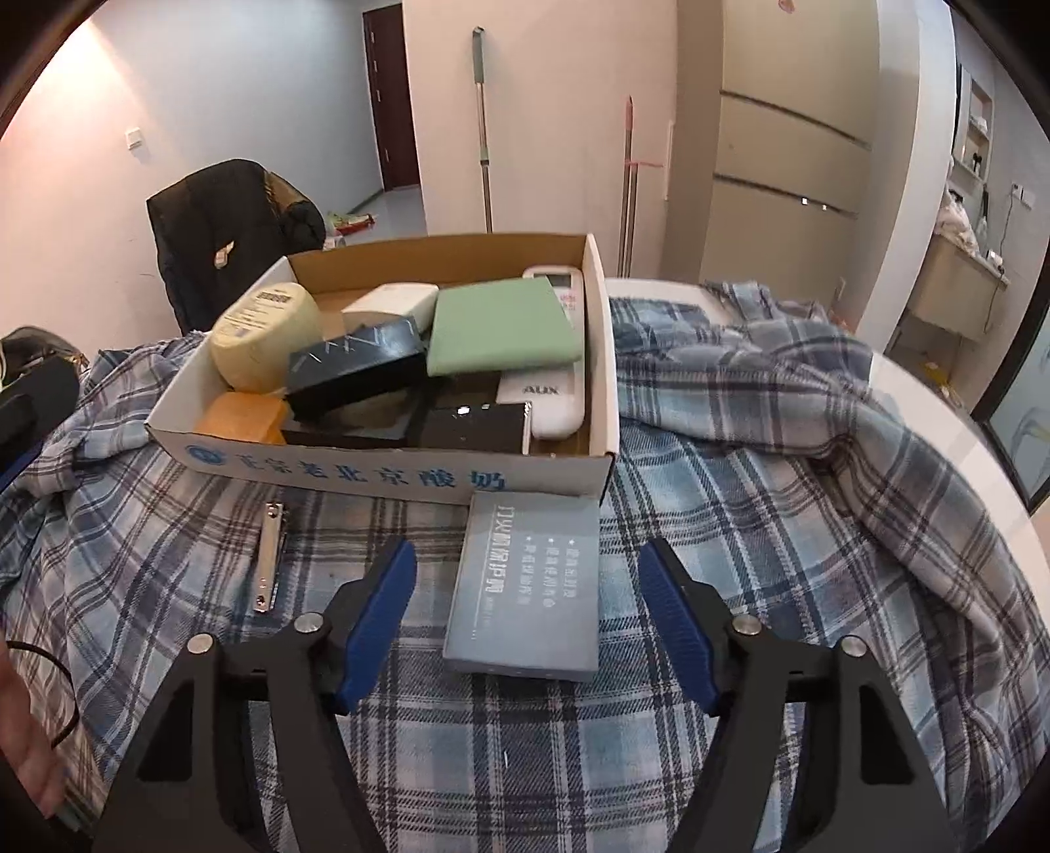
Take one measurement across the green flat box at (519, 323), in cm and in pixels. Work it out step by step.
Physical size ≈ 7.1 cm
Edges: (431, 330), (571, 320)
Apparent size = √((571 - 431)² + (330 - 320)²) = 140 px
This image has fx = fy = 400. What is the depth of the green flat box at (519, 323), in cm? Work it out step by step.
Distance = focal length · physical size / apparent size = 400 · 7.1 / 140 = 20.3 cm
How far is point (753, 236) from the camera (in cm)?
91.0
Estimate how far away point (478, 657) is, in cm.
10.7
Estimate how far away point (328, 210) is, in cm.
258.3
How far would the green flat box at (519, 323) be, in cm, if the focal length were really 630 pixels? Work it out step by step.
Distance = focal length · physical size / apparent size = 630 · 7.1 / 140 = 31.9 cm
